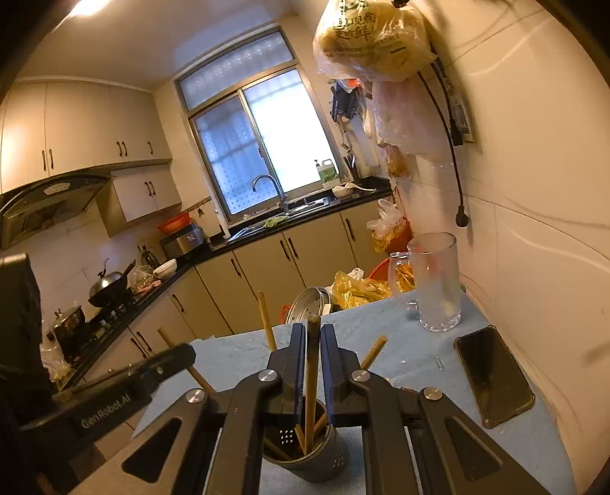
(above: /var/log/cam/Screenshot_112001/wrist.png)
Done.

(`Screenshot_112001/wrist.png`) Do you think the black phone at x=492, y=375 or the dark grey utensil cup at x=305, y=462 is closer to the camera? dark grey utensil cup
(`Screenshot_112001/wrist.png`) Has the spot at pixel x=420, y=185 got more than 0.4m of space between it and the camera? yes
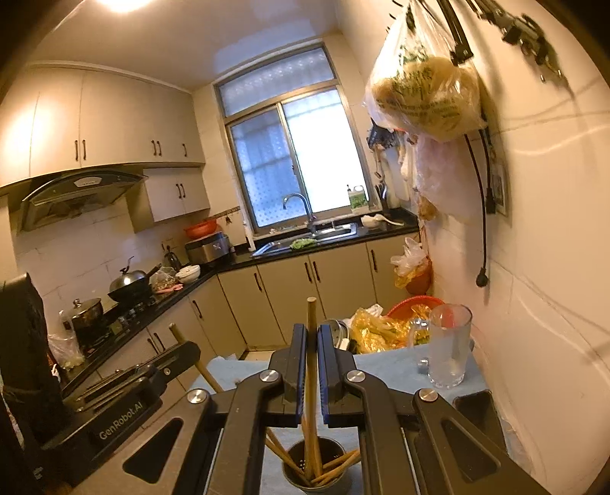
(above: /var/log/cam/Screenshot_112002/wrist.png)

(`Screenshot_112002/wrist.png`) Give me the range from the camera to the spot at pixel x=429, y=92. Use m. 0.293
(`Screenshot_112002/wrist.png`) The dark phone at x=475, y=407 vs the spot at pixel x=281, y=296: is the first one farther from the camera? no
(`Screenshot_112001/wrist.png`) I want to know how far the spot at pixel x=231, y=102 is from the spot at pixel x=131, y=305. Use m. 1.865
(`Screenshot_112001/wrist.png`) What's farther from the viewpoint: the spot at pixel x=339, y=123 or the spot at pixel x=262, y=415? spot at pixel x=339, y=123
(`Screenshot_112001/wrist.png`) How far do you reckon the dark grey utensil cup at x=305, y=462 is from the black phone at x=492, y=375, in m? 0.255
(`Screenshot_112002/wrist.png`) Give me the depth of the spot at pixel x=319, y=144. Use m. 1.823
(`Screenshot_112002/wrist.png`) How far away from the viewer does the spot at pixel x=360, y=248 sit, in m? 1.383
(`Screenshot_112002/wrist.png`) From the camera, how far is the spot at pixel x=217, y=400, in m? 0.069
